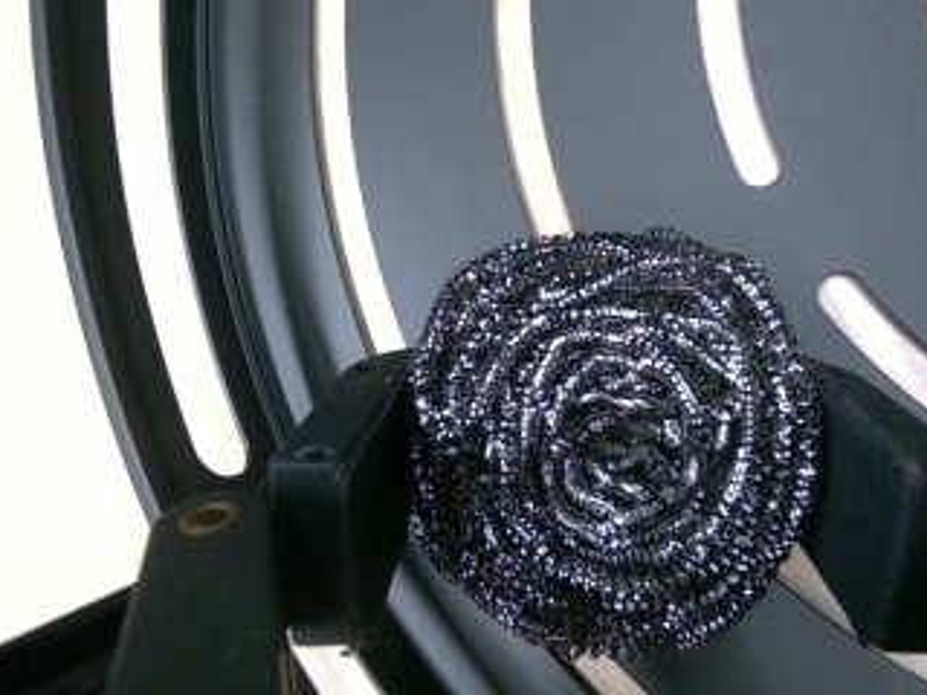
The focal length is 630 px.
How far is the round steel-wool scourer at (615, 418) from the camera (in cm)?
7.5
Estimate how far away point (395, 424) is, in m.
0.080
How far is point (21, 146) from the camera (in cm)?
15.1
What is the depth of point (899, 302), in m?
0.113
